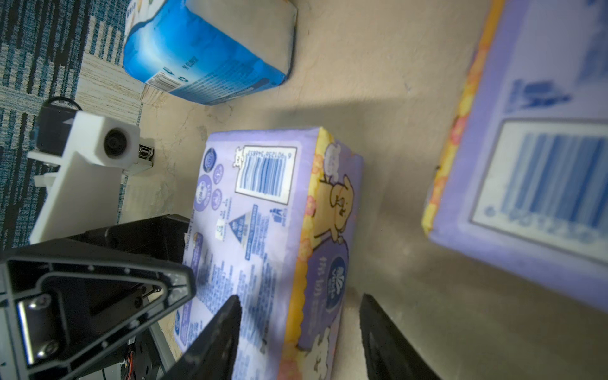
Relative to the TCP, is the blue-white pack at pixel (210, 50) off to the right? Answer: No
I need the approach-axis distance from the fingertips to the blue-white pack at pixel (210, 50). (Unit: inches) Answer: 4.0 in forward.
